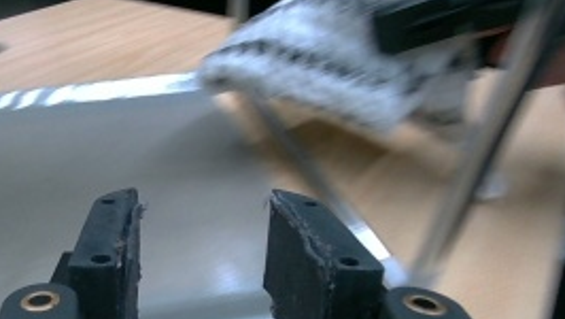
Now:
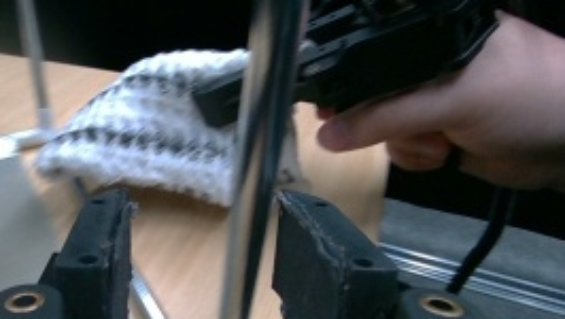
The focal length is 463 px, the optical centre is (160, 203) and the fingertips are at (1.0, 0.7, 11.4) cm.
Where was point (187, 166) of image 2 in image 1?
[351, 92]
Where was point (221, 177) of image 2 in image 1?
[386, 107]
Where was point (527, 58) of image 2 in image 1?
out of view
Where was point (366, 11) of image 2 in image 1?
out of view
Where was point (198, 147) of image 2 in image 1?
[366, 73]
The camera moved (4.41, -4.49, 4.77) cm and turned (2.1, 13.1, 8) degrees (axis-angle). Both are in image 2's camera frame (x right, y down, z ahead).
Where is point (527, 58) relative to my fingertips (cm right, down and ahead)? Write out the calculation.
In image 1: out of view, so can't triangulate
Estimated depth ~ 19.9 cm
Right of the camera ~ 16.0 cm
Down from the camera ~ -6.3 cm
From the fingertips = (right, down, depth) - fingertips = (16.0, -6.3, 19.9) - (1.0, 0.7, 11.4) = (15.0, -7.0, 8.5) cm
Between the fingers? no
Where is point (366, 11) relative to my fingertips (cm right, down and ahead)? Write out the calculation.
In image 1: out of view, so can't triangulate
Estimated depth ~ 21.8 cm
Right of the camera = (x - centre x) * depth / focal length = (366 - 160) * 21.8 / 463 = 9.7 cm
Down from the camera = (y - centre y) * depth / focal length = (11 - 203) * 21.8 / 463 = -9.0 cm
From the fingertips = (right, down, depth) - fingertips = (9.7, -9.0, 21.8) - (1.0, 0.7, 11.4) = (8.7, -9.7, 10.4) cm
Between the fingers? no
